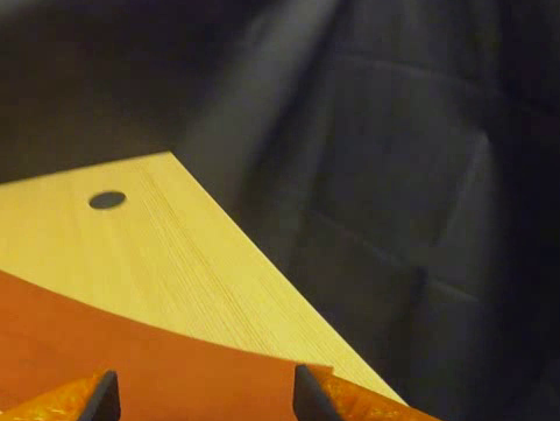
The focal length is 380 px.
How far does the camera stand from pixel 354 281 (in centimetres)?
76.1

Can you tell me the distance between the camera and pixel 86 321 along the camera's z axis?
0.912 feet

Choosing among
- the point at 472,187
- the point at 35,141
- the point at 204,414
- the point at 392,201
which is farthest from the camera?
the point at 392,201

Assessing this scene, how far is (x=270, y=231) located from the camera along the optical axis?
82.2 cm

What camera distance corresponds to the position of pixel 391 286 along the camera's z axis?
69.9 centimetres

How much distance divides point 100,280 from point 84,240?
0.084 meters

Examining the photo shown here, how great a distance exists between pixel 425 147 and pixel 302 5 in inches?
14.08

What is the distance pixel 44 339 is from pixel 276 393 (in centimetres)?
19.7

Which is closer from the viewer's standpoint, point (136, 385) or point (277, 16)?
point (136, 385)

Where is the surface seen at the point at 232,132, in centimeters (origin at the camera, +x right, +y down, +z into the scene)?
(-8.4, -16.2, 66.3)

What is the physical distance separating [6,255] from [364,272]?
63.4cm

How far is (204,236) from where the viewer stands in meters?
0.420

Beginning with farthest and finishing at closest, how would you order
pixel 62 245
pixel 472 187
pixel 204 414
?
pixel 472 187
pixel 62 245
pixel 204 414

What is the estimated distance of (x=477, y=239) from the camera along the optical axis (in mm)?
572

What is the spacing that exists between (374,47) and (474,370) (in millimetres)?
702

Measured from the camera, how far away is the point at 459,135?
0.569m

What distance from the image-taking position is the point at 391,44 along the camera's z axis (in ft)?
1.978

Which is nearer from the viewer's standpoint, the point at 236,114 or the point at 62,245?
the point at 62,245

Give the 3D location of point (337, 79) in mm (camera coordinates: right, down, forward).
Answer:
(123, -292, 702)

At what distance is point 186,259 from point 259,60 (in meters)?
0.432

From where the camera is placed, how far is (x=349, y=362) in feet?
0.883

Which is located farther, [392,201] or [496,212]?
[392,201]

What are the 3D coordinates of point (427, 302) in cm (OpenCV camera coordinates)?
(28.4, 19.1, 64.6)
